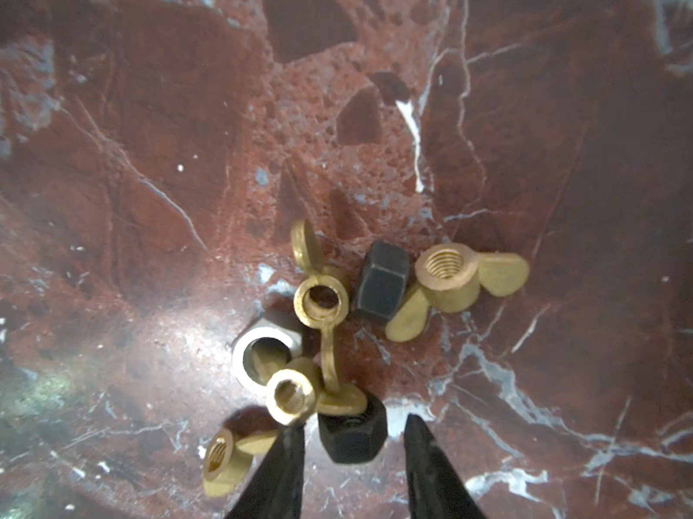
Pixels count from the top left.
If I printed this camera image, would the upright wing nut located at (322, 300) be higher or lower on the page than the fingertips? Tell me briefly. In the camera image, the upright wing nut located at (322, 300) appears higher than the fingertips.
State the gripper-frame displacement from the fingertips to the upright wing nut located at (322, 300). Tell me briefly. About 0.012m to the left, 0.031m up and 0.022m forward.
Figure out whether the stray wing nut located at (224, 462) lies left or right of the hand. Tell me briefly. From what I can see, left.
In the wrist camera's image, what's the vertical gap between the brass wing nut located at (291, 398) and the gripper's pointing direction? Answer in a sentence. I'd say 0.014m up.
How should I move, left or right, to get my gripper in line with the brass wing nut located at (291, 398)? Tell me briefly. Looks like left.
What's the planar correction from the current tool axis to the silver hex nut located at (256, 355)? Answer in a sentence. 0.033m to the left and 0.019m up should do it.
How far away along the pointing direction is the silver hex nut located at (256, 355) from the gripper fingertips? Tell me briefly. About 0.010m.
